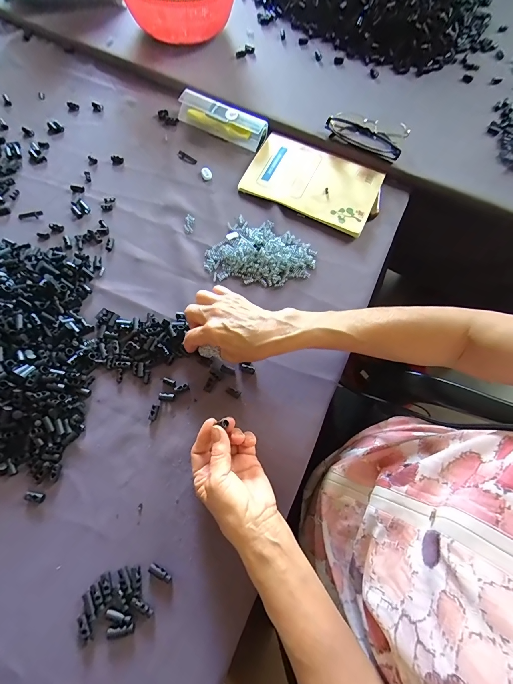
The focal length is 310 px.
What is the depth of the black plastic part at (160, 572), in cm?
31.3
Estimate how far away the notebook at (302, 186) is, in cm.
49.3
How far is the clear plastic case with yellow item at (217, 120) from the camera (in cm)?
51.9
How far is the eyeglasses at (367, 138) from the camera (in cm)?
51.5
